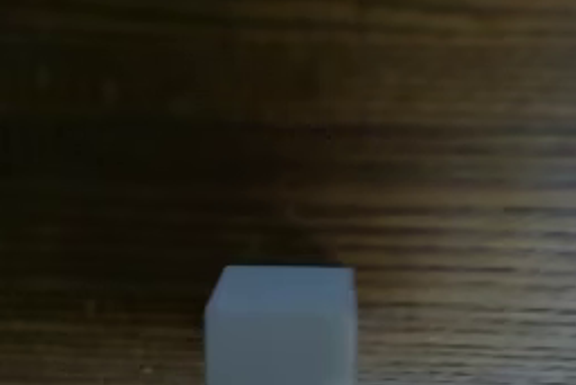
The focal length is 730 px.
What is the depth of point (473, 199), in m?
0.146
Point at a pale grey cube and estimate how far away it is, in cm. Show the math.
Pixel: (282, 316)
Opposite edges: (205, 354), (356, 354)
Size in pixels = 356 - 205 = 151 px
Actual size: about 2.5 cm
Distance from the camera = focal length * actual size / size in pixels = 730 * 2.5 / 151 = 12.1 cm
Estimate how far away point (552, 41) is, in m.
0.138
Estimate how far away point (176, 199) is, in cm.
14.5
